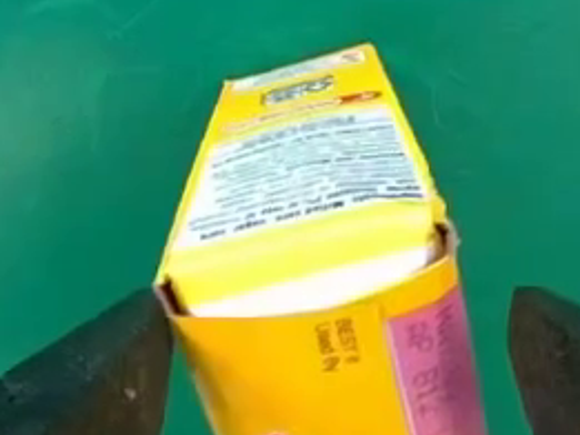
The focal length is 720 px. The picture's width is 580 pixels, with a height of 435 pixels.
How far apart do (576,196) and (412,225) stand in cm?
14.7

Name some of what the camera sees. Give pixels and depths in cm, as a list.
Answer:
- yellow cereal box (316,340): 9.4 cm

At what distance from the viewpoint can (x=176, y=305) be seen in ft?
0.329

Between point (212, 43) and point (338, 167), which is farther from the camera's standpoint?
point (212, 43)

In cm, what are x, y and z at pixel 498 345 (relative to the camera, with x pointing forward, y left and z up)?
(23.8, -6.8, -4.2)

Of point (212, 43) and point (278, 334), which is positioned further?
point (212, 43)

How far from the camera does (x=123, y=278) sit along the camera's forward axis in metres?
0.226

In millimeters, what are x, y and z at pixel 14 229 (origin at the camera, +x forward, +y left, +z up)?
(221, 85, -4)

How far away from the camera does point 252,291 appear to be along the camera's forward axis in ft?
0.321

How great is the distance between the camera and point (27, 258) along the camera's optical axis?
22.5cm

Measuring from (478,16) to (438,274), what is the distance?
5.02 inches

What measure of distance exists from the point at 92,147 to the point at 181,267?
12.2 centimetres

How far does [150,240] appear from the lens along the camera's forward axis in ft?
0.727

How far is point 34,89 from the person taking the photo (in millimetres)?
202

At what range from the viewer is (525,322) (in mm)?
101

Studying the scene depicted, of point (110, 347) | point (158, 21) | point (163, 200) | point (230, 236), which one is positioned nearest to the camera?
point (110, 347)

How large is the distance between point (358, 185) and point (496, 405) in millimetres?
169

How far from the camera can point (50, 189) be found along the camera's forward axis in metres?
0.216
